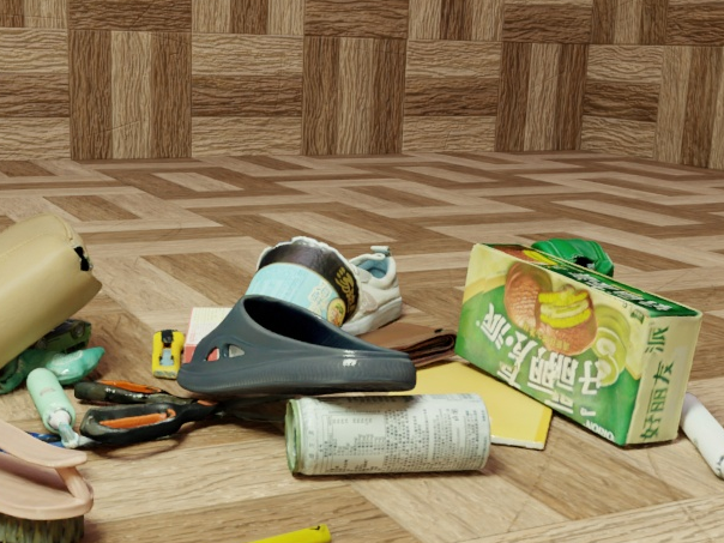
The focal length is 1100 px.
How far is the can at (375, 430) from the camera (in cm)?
81.8
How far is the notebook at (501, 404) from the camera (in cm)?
98.5
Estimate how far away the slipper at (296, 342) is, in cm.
88.8
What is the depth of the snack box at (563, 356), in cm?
97.0
